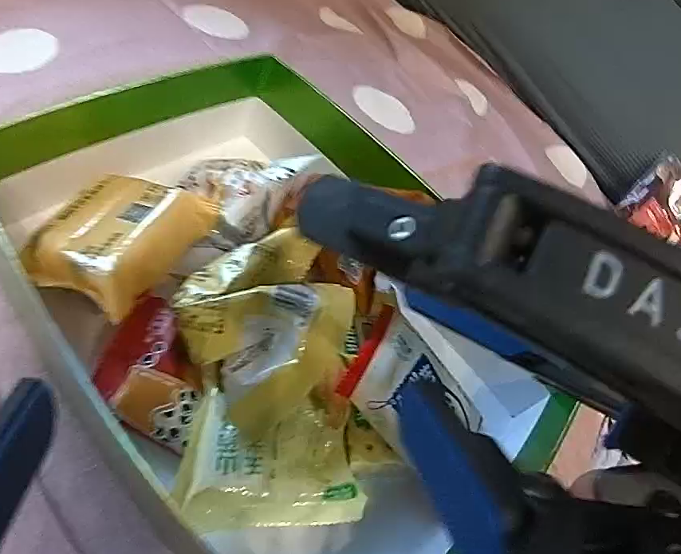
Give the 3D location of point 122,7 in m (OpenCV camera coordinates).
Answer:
(-0.196, -0.258, 0.380)

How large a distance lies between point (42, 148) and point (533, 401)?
0.990ft

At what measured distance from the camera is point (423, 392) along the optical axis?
4.29 inches

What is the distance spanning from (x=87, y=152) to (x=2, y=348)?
11.3 centimetres

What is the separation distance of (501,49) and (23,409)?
722 mm

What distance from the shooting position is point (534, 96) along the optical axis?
2.071ft

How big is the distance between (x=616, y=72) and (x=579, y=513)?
0.701 m

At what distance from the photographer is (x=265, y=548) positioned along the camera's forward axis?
0.187 m

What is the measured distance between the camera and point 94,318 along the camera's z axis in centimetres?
21.3

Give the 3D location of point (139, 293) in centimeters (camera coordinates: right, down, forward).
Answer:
(-8.6, 0.8, 19.9)

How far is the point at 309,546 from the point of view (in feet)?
0.640

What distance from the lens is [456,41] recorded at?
0.667m

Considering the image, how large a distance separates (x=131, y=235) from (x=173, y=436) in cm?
8.9

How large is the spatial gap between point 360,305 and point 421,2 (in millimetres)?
630

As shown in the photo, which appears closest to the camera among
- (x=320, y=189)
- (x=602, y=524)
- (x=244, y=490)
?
(x=602, y=524)

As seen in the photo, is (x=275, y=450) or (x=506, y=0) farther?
(x=506, y=0)

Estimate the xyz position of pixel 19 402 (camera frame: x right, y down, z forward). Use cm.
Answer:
(-6.5, 2.8, 8.4)

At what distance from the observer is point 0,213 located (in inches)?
8.12

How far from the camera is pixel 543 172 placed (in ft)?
1.774

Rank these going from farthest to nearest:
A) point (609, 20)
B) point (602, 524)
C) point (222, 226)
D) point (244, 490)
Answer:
point (609, 20) > point (222, 226) > point (244, 490) > point (602, 524)

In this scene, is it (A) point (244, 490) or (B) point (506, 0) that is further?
(B) point (506, 0)

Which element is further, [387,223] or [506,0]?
[506,0]

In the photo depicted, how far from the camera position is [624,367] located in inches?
2.40
